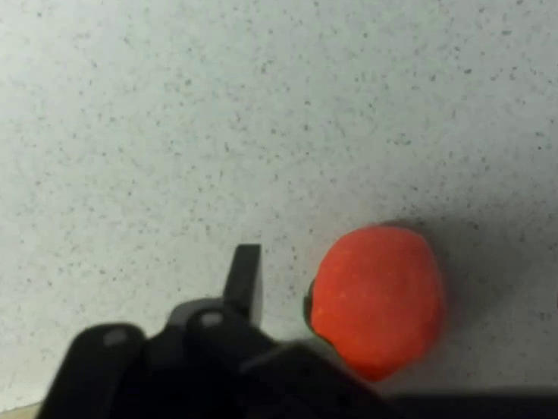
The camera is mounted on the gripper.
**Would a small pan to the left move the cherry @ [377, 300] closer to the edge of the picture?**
yes

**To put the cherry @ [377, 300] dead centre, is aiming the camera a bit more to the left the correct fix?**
no

